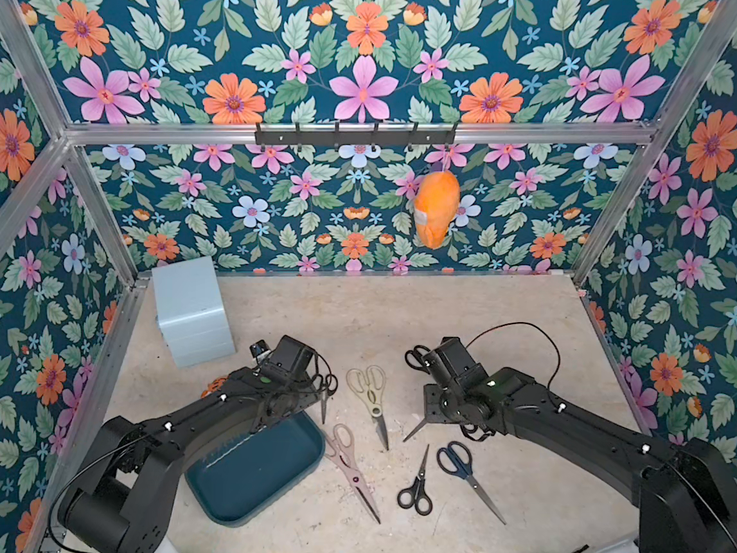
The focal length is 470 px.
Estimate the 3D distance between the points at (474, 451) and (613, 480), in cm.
43.6
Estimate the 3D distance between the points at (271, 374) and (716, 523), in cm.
54.0
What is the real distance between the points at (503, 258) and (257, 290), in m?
0.648
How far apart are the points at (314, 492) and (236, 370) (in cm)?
33.7
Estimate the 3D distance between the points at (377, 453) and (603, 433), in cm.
48.0
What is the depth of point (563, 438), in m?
0.540
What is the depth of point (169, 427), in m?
0.506
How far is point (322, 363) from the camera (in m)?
1.053
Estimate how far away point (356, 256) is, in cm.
122.9
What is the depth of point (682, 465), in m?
0.469
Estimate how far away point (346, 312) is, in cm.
115.1
